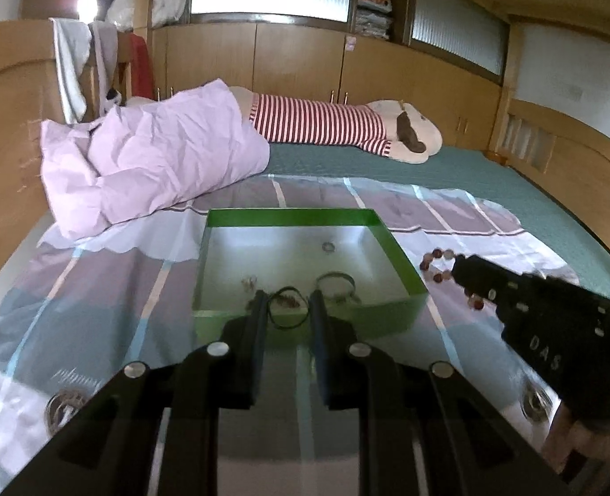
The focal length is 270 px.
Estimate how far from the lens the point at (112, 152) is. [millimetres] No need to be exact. 434
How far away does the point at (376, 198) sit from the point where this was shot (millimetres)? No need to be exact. 643
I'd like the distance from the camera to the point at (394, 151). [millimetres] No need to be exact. 909
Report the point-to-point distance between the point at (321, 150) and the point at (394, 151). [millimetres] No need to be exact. 268
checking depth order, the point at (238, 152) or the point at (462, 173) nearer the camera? point at (238, 152)
